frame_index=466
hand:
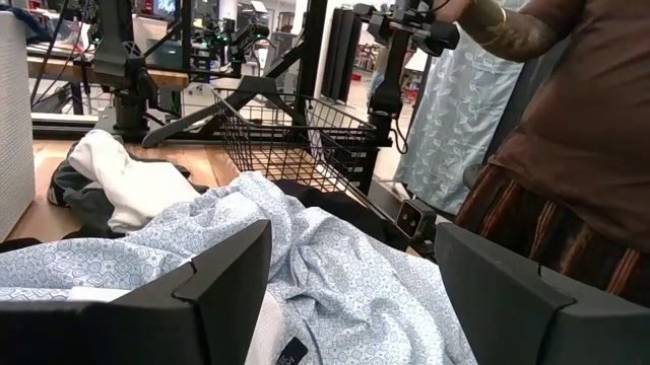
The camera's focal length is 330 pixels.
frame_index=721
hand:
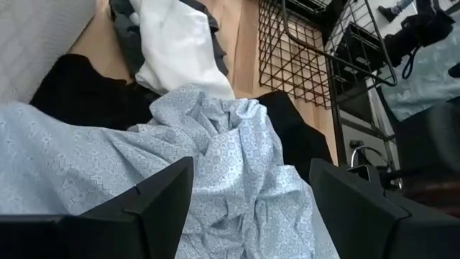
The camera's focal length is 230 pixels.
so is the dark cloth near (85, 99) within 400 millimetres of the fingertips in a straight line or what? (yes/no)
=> Yes
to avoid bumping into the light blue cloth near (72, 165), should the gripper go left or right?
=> Right
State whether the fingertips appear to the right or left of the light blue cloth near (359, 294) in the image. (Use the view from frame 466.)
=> Left
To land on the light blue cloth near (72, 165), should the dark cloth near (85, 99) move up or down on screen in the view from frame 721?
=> Down
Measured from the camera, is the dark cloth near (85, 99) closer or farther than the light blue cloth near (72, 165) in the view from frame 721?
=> Farther
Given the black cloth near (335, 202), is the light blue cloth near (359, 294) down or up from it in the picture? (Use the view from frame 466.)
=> Down
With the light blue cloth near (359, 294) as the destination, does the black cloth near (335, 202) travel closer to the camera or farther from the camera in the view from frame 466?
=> Closer
